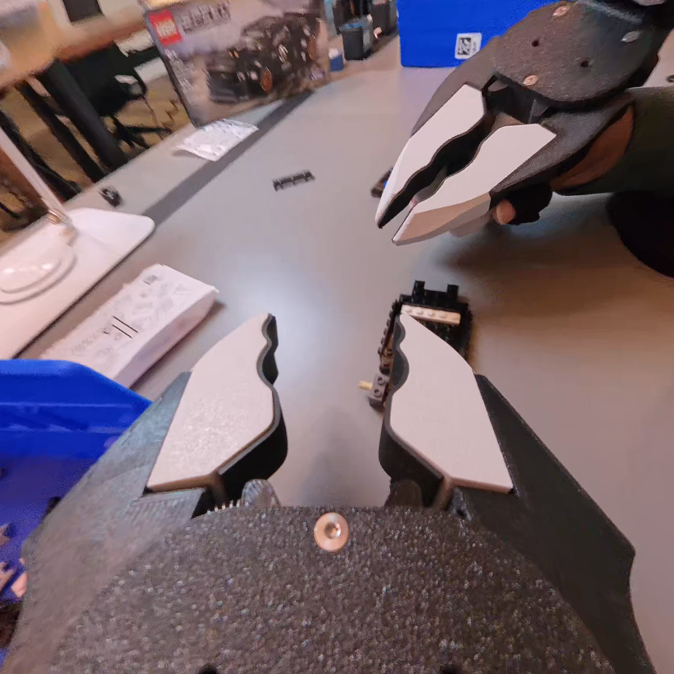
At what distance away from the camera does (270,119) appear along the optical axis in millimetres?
471

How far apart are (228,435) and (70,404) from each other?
0.095 m

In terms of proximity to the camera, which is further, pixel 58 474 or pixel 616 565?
pixel 58 474

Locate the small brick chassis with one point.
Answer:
[430, 324]

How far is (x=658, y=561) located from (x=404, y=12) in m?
0.753

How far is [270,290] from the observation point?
0.248 m

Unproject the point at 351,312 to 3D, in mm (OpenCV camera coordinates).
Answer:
(11, -19, 222)

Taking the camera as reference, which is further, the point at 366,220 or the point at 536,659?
the point at 366,220

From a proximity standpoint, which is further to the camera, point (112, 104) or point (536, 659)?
point (112, 104)

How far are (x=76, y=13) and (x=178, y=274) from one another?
2.933 meters

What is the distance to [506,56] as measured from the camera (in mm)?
160

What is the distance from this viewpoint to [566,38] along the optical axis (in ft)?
0.487

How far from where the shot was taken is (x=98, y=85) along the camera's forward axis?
51.42 inches

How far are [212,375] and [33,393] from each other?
0.275 ft

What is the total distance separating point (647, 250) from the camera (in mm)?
202

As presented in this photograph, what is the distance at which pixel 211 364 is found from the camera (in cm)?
9.2

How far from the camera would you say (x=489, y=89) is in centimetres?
16.3

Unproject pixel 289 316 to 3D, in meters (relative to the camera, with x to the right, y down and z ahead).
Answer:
(-0.038, -0.017, 0.229)
